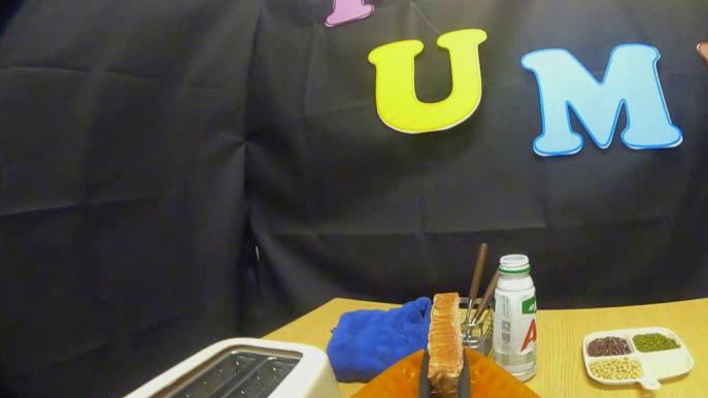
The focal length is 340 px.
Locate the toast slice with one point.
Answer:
(446,341)

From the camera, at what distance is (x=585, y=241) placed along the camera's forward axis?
58.4cm

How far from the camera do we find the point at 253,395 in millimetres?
196

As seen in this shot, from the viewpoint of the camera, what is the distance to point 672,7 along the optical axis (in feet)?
1.374

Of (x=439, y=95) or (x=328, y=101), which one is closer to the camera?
(x=439, y=95)

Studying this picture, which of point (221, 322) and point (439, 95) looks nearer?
point (439, 95)

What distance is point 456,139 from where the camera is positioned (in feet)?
2.399

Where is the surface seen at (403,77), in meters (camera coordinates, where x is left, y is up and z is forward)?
(-0.108, 0.351, 0.798)

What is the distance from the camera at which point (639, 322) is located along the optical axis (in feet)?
1.278

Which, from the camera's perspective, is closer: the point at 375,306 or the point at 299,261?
the point at 375,306

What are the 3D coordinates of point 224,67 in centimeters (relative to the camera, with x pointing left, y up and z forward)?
(44.5, 47.3, 95.6)

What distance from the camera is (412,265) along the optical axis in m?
0.790

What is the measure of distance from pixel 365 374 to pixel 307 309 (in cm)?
56.4

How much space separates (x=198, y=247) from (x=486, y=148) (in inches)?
32.15

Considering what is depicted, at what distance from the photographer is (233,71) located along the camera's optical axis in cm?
98.8

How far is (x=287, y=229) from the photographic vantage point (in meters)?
0.982

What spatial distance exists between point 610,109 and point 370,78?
1.953 ft

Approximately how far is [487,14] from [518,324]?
2.641ft
